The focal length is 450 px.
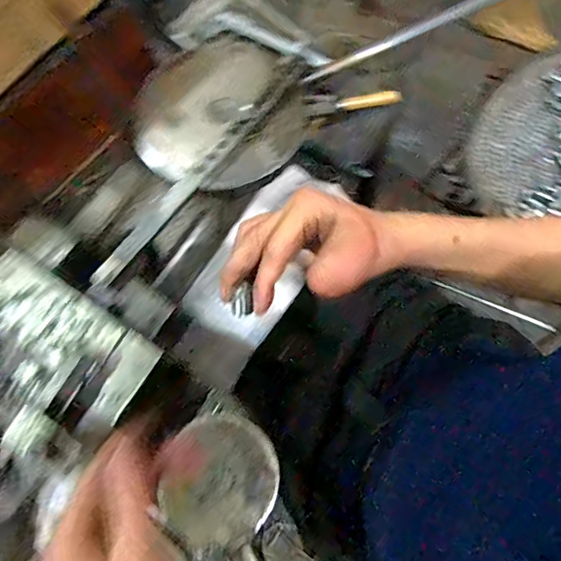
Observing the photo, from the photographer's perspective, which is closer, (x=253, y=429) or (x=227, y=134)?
(x=253, y=429)

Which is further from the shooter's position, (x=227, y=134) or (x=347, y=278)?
(x=227, y=134)

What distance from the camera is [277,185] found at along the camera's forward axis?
0.601 m

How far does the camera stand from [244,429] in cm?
39.1

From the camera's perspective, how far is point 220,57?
53.0 cm

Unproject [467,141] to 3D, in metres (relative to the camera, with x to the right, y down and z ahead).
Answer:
(0.297, -0.221, 0.680)

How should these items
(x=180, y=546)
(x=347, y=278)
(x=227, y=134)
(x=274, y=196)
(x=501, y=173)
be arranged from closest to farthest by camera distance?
(x=347, y=278)
(x=180, y=546)
(x=227, y=134)
(x=274, y=196)
(x=501, y=173)

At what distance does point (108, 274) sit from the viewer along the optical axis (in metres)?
0.457

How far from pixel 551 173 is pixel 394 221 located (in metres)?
0.494

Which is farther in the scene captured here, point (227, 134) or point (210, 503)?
point (227, 134)

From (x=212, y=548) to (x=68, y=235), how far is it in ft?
1.110

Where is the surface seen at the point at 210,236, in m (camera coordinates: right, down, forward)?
(-0.077, -0.051, 0.514)

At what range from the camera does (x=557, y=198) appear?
62.2 cm

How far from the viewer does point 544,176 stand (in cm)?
65.8

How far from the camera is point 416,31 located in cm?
55.0

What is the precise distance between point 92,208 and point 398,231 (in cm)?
36.3

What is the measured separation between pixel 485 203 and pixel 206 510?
57.0cm

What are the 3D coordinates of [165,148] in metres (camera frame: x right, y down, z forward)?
(-0.126, -0.148, 0.507)

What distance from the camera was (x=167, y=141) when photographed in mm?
508

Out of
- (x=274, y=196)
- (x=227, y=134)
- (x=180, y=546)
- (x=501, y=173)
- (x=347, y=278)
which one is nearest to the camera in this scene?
(x=347, y=278)

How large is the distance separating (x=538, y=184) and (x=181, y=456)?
2.030 feet

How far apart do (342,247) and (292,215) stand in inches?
1.57

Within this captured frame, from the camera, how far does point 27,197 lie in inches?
21.21
